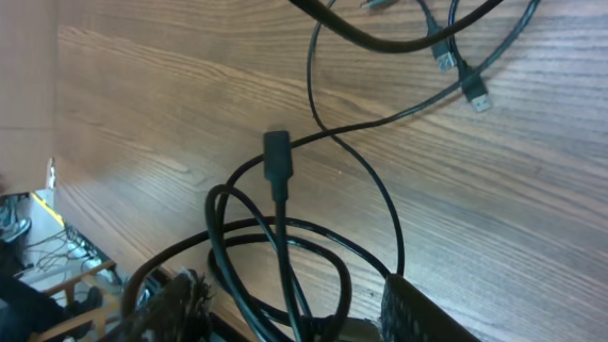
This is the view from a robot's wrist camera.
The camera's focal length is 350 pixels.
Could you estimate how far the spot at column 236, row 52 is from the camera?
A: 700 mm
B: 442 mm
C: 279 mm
B
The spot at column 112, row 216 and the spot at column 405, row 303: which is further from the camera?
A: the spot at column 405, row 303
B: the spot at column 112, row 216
B
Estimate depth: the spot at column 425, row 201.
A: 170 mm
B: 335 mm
B
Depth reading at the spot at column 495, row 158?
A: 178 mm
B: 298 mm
B
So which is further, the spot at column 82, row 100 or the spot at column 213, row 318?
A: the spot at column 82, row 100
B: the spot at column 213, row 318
A
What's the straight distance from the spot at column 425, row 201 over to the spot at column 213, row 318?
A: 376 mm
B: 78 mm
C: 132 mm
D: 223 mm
A
